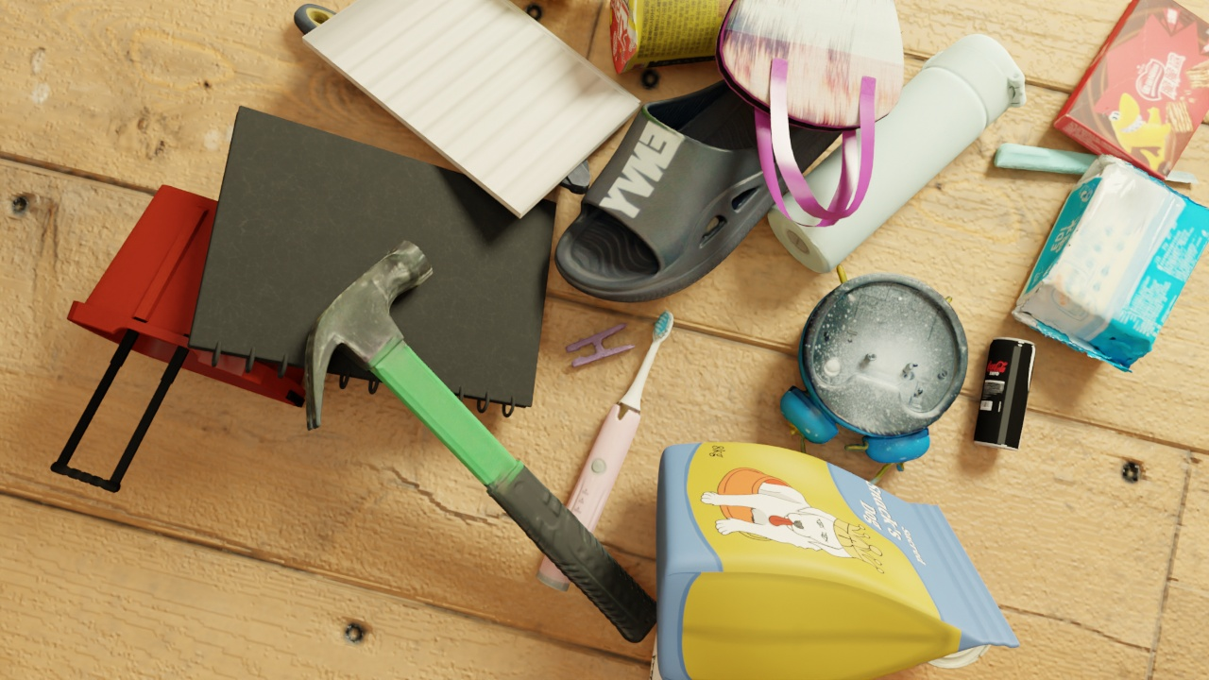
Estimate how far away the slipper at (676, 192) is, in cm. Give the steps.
Edges: (727, 85), (589, 295)
Physical size parallel to the image plane ≈ 18.0 cm
Size in the image = sqrt((727 - 589)^2 + (295 - 85)^2) = 251 px
Focal length ≈ 870 px
Distance from the camera = focal length * physical size / size in the image = 870 * 18.0 / 251 = 62.4 cm
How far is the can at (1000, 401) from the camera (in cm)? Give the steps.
Edges: (1014, 338), (994, 447)
Physical size parallel to the image plane ≈ 8.2 cm
Size in the image = sqrt((1014 - 994)^2 + (447 - 338)^2) = 111 px
Distance from the camera = focal length * physical size / size in the image = 870 * 8.2 / 111 = 64.3 cm
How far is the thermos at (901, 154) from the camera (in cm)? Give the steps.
Edges: (784, 248), (1009, 53)
Physical size parallel to the image plane ≈ 22.1 cm
Size in the image = sqrt((1009 - 784)^2 + (248 - 53)^2) = 298 px
Distance from the camera = focal length * physical size / size in the image = 870 * 22.1 / 298 = 64.5 cm
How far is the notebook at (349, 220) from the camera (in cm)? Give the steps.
Edges: (211, 227), (544, 297)
Physical size parallel to the image plane ≈ 23.5 cm
Size in the image = sqrt((544 - 211)^2 + (297 - 227)^2) = 340 px
Distance from the camera = focal length * physical size / size in the image = 870 * 23.5 / 340 = 60.1 cm
